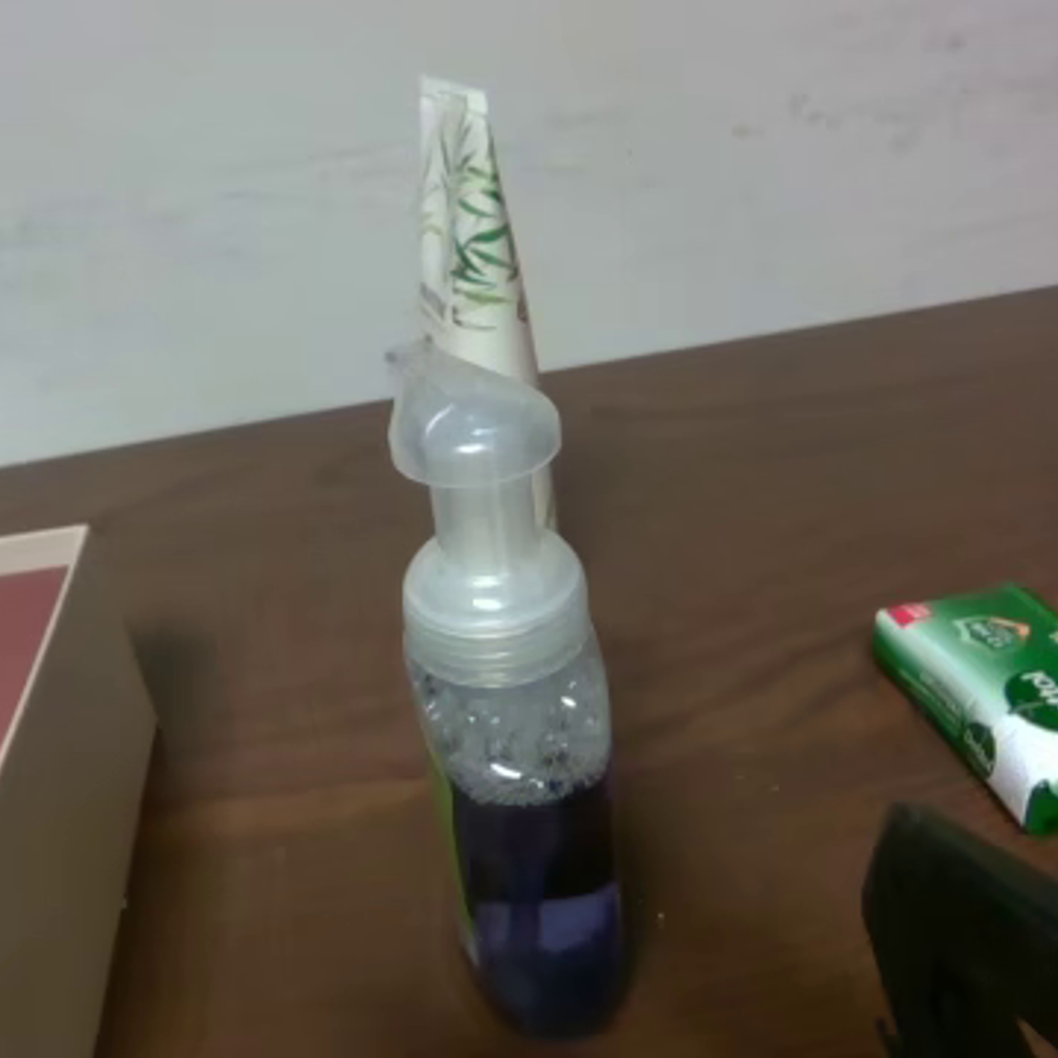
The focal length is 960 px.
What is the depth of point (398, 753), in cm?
34.7
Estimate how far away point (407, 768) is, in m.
0.341
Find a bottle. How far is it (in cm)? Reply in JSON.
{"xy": [498, 621], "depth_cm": 19.2}
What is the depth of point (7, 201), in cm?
51.8
